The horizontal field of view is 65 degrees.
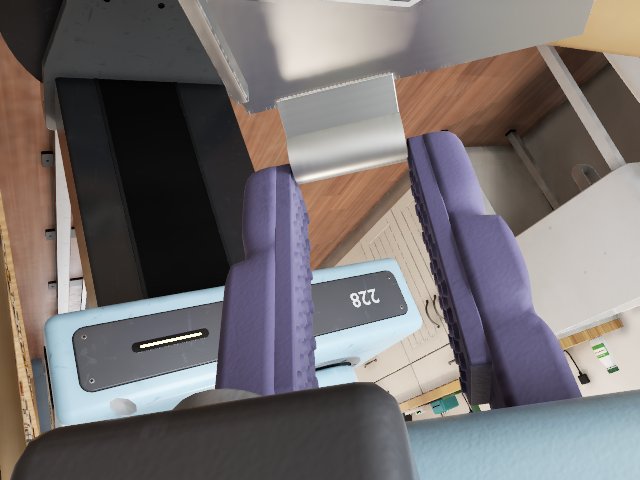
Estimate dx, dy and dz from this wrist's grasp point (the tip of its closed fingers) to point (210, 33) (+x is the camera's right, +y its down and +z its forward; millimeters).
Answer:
(-14, -22, -35)

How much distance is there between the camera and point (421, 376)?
2.180 metres

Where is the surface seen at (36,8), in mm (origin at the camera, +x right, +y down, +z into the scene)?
(-401, -327, 707)

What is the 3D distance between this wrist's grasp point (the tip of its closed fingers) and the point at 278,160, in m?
1.662

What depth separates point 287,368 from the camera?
0.258 ft

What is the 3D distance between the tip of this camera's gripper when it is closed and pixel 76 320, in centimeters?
30.2

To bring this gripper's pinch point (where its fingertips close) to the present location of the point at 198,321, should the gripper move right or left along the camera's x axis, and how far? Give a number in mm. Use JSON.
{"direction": "left", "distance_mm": 91}

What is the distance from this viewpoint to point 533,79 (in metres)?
1.856

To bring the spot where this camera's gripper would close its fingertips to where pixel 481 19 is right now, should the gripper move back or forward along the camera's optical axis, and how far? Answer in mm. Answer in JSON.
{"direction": "back", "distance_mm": 26}

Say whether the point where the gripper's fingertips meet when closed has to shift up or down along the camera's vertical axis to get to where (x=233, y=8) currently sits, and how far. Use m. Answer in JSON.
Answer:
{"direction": "up", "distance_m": 0.027}

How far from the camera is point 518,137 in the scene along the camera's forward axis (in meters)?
2.163

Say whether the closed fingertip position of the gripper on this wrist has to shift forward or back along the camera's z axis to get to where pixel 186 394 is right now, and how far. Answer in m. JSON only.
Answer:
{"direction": "forward", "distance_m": 0.256}

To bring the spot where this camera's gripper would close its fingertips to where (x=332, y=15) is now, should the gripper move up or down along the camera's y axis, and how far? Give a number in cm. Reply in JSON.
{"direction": "up", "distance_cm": 2.7}

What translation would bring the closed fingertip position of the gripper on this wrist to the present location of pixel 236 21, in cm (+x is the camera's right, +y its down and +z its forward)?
(-1.0, -2.5, -3.1)

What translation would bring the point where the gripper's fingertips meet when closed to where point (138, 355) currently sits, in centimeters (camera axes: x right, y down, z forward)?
(-12.7, 9.6, 24.4)

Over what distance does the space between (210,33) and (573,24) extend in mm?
69

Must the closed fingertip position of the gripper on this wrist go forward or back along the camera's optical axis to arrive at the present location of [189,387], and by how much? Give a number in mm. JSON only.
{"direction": "forward", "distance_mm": 252}

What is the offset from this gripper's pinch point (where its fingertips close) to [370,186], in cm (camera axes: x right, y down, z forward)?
(22.6, -22.3, 208.0)
